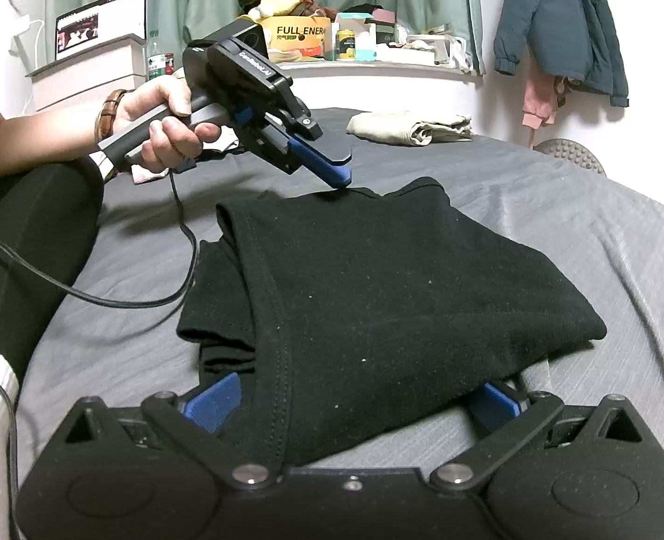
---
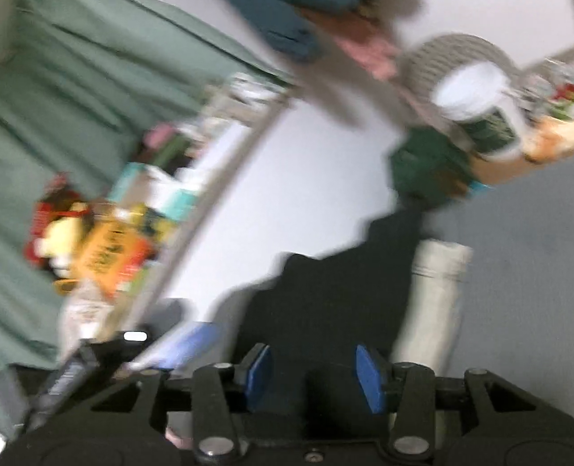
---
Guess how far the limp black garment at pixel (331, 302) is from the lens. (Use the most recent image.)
~25.5 cm

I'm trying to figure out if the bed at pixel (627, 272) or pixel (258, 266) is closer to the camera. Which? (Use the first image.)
Pixel (258, 266)

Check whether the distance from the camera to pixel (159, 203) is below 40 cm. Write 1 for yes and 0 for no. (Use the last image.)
0

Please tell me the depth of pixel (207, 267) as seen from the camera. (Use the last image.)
~72.0 cm

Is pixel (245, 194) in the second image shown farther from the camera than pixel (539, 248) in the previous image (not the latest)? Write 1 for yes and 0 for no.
1

